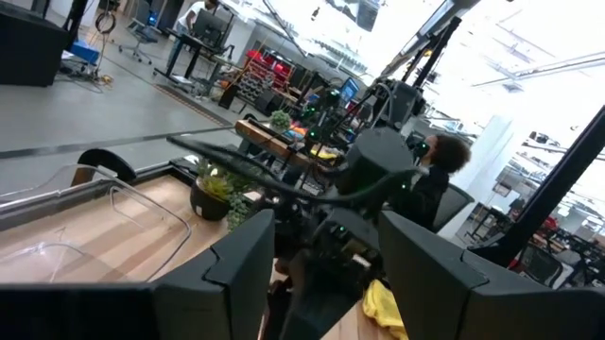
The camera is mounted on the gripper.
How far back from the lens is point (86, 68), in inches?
143.1 inches.

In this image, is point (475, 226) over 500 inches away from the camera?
No.

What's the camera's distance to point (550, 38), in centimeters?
341.6 centimeters.

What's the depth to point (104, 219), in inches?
18.3 inches.

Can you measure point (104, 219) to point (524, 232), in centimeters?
78.1 centimeters.

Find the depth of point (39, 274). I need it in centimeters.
33.8 centimeters.

